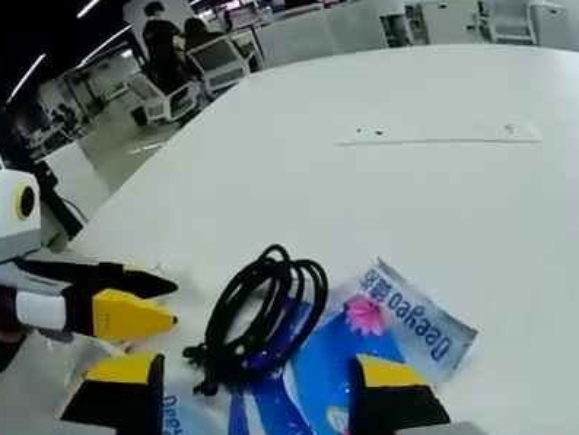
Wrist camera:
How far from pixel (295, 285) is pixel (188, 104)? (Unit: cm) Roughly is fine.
290cm
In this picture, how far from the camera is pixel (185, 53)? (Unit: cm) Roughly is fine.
247cm
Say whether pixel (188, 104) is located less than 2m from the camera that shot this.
nope
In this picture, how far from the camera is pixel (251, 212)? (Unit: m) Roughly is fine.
0.36m
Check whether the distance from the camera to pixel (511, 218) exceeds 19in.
nope
